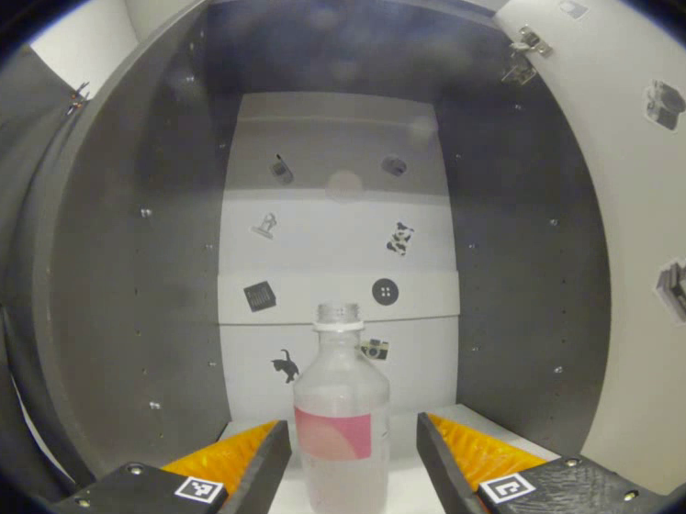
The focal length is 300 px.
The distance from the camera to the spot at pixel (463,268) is 17.4 in.
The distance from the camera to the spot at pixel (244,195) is 17.6 in.
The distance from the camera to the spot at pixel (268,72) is 16.2 in.
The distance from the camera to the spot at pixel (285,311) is 16.4 in.
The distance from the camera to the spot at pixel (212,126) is 13.3 in.
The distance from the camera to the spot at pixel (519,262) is 11.9 in.
